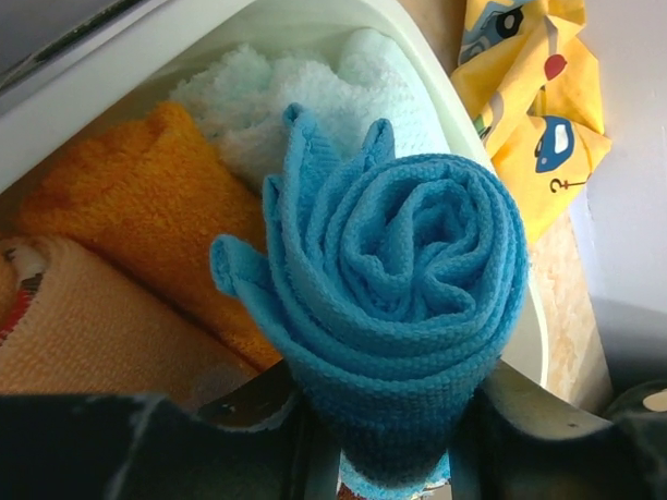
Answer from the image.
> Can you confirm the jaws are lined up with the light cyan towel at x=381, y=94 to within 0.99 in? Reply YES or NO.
NO
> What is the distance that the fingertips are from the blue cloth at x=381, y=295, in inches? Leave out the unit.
2.5
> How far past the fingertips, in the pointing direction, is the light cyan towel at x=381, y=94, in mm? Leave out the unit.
26
